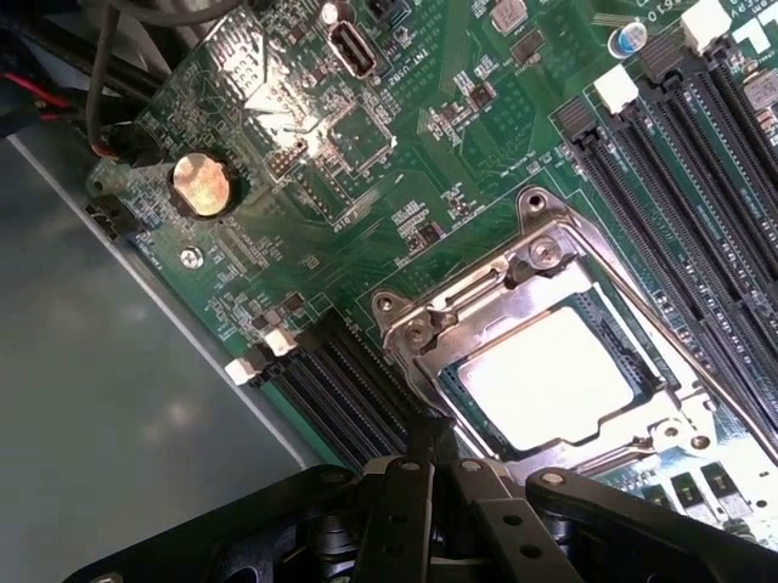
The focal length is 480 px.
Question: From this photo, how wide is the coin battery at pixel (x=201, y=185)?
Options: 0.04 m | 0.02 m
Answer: 0.02 m

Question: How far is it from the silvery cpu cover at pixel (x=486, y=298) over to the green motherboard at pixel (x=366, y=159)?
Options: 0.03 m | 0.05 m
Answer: 0.05 m

